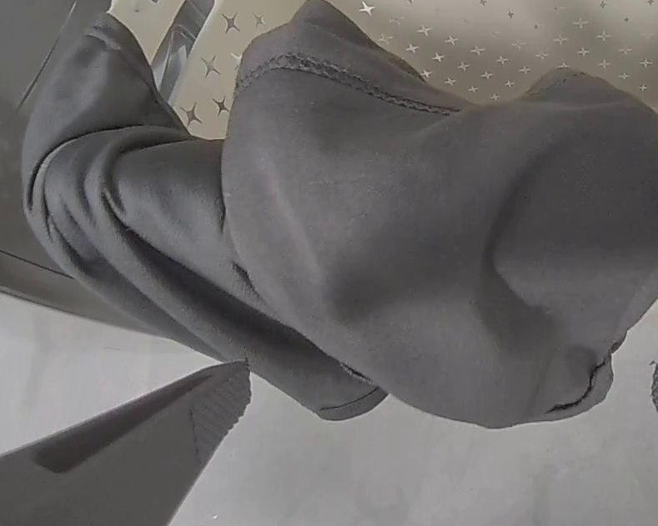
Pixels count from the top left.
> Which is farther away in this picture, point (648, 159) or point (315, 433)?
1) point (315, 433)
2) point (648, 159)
1
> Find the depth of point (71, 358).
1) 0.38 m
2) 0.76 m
2
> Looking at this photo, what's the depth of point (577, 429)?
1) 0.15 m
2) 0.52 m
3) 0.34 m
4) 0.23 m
3
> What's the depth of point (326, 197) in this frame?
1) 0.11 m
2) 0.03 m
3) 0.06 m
1
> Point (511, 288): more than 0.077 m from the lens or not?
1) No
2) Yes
2
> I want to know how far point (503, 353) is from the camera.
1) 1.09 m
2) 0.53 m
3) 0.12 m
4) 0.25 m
3
